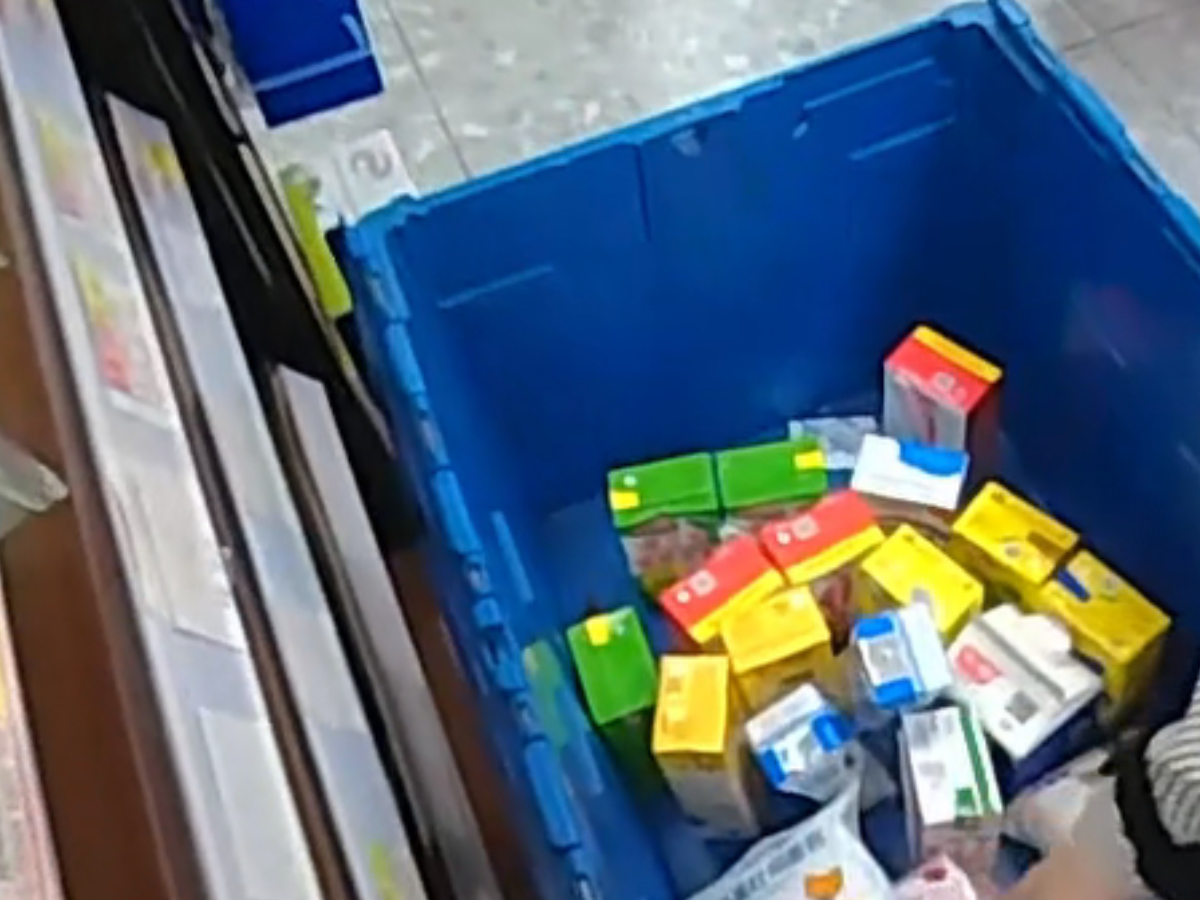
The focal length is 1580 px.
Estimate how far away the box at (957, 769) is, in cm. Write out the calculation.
Opposite edges: (940, 701), (975, 826)
Real size ≈ 6.9 cm
Size in pixels = √((975 − 940)² + (826 − 701)²) = 130 px
Depth = focal length × real size / size in pixels = 1580 × 6.9 / 130 = 83.9 cm
